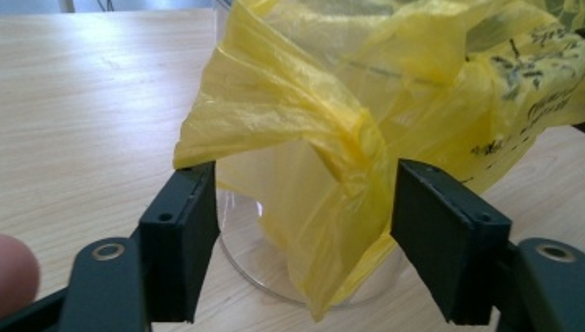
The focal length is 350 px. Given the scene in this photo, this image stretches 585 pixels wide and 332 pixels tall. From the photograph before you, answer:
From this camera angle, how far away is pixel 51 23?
418mm

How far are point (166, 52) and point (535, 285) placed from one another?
435 mm

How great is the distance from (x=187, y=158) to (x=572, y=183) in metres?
0.421

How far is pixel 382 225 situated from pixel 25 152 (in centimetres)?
27.9

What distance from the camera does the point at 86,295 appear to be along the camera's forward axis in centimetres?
5.6

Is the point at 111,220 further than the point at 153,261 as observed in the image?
Yes

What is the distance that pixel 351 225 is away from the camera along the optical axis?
0.336ft

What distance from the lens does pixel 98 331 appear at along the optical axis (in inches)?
1.94

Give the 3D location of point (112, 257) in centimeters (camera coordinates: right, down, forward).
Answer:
(-3.4, 1.7, 6.4)

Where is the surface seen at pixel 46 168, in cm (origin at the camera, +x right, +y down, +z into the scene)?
(-18.4, 0.2, 25.1)

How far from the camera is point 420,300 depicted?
232 millimetres

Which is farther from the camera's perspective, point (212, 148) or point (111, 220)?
point (111, 220)

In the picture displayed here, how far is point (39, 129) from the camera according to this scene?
27.9 centimetres

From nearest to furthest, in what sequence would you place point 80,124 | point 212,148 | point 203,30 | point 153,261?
point 153,261
point 212,148
point 80,124
point 203,30

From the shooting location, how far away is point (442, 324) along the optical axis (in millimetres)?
222

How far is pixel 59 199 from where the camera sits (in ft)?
0.766

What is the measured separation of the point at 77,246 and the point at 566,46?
10.52 inches

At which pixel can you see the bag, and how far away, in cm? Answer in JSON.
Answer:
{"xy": [353, 132], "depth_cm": 9.1}
